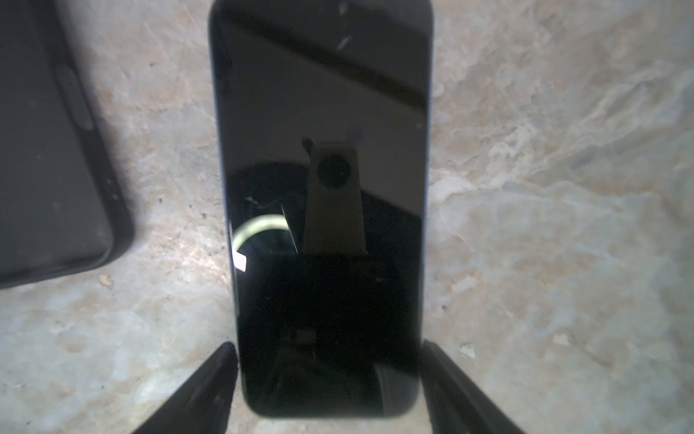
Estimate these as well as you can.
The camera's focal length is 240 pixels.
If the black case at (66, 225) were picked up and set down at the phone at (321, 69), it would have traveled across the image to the right.
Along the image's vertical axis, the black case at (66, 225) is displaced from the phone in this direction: down.
